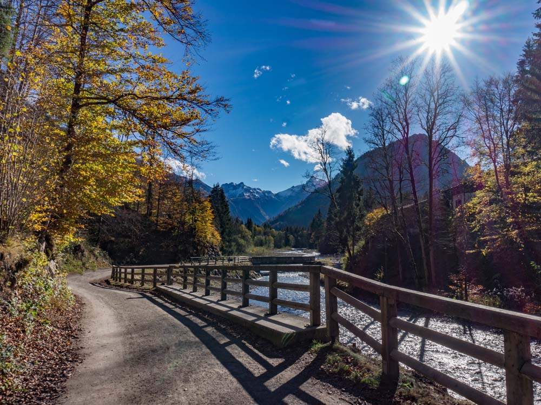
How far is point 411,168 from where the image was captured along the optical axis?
19.1 meters

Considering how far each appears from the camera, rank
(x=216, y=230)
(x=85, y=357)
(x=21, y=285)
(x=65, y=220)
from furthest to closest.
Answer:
(x=216, y=230) → (x=65, y=220) → (x=21, y=285) → (x=85, y=357)

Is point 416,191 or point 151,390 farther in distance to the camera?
point 416,191

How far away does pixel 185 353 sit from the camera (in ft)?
17.0

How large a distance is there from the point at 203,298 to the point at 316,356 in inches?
227

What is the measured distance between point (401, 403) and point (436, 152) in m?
18.4

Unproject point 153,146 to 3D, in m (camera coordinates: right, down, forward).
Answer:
(-3.13, -1.52, 7.99)

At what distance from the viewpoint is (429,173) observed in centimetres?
1783

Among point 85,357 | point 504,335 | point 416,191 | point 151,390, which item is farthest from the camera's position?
point 416,191

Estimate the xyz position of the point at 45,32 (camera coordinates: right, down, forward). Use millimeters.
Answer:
(-5000, -3796, 6613)

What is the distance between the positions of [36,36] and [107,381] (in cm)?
704

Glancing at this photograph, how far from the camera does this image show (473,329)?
11938 mm

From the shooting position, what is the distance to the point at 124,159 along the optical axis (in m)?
9.59

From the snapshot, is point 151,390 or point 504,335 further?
point 151,390

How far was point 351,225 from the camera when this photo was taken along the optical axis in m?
35.5

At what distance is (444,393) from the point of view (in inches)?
137

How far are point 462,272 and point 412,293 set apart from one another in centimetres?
1696

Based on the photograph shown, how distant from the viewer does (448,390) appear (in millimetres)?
5520

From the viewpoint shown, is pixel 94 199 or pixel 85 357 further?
pixel 94 199

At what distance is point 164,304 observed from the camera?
10.5 meters

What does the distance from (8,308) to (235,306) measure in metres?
4.65

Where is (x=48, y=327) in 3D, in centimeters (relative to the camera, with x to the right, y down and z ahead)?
(-467, 263, 625)

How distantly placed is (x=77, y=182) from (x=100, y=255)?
27.3 metres
